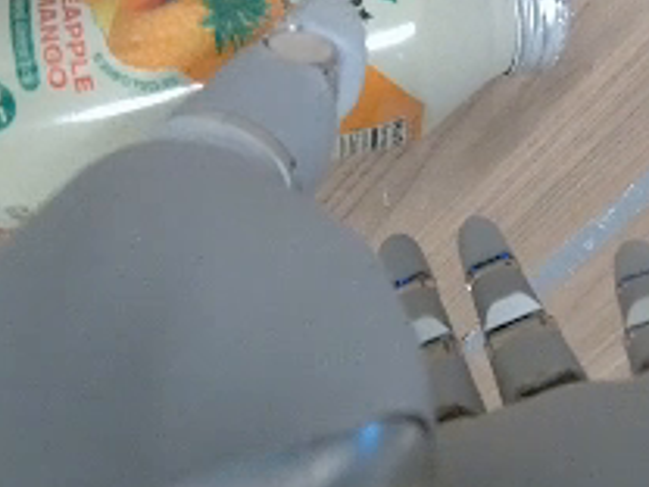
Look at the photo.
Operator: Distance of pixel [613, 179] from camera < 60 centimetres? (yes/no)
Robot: Yes
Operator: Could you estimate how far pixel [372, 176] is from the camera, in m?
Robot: 0.295 metres
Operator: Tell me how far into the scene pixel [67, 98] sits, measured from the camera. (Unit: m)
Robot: 0.179 metres
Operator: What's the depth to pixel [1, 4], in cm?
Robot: 18.2 centimetres
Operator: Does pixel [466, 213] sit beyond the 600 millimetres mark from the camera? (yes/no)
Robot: No
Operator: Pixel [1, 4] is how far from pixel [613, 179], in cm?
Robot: 26.1 centimetres
